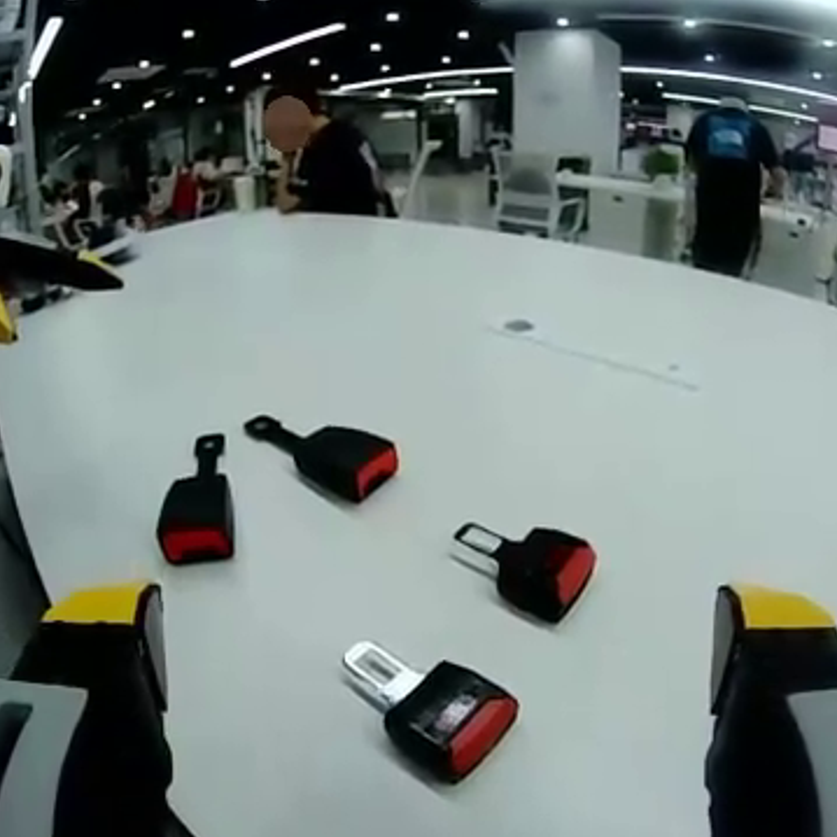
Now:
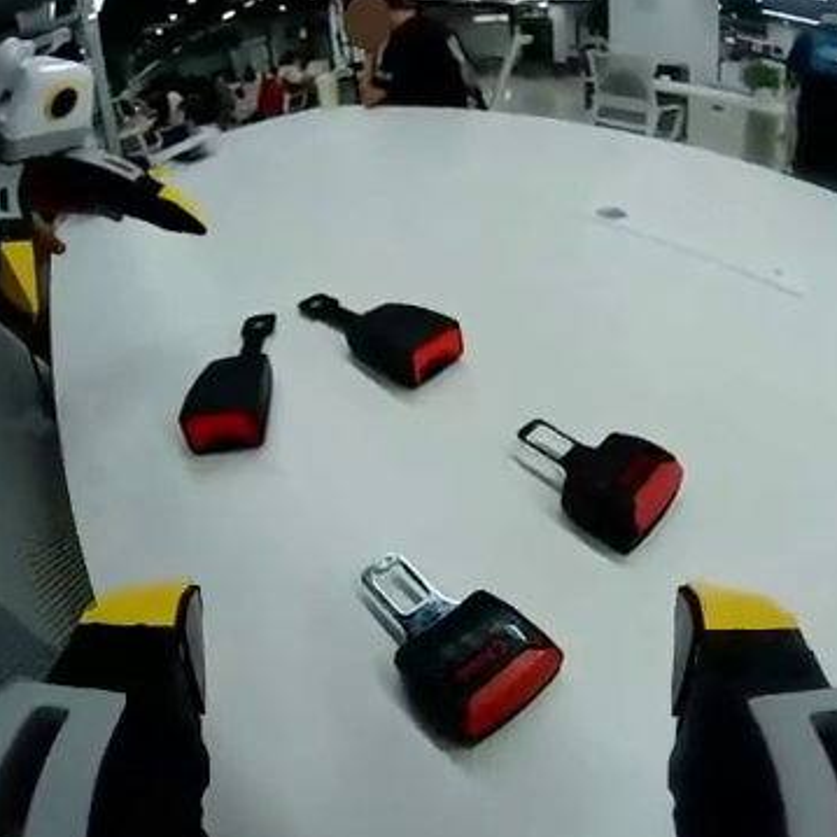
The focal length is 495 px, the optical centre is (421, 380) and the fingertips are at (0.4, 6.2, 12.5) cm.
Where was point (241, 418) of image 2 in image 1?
[212, 533]
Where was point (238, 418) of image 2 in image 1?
[210, 533]
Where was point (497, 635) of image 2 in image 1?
[465, 692]
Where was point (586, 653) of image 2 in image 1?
[533, 704]
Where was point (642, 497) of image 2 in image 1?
[563, 578]
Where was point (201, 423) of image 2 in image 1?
[176, 537]
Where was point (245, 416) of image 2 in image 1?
[216, 530]
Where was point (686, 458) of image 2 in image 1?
[599, 543]
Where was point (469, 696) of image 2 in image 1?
[450, 741]
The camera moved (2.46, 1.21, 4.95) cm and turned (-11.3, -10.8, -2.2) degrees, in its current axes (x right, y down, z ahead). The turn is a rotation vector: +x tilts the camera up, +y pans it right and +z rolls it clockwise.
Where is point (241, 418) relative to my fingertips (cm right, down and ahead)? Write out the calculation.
Same point in image 1: (212, 533)
Lens distortion: too large to triangulate
Estimated depth ≈ 27.2 cm
Right of the camera ≈ -10.4 cm
Down from the camera ≈ 2.2 cm
Offset = (right, down, depth) - fingertips = (-10.4, 2.2, 27.2) - (0.4, 6.2, 12.5) = (-10.8, -4.0, 14.7) cm
Between the fingers? no
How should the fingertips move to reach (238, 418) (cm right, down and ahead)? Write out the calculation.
Same point in image 1: (210, 533)
Lens distortion: too large to triangulate
Estimated depth ≈ 27.2 cm
Right of the camera ≈ -10.6 cm
Down from the camera ≈ 2.2 cm
Offset = (right, down, depth) - fingertips = (-10.6, 2.2, 27.2) - (0.4, 6.2, 12.5) = (-11.0, -4.0, 14.7) cm
Between the fingers? no
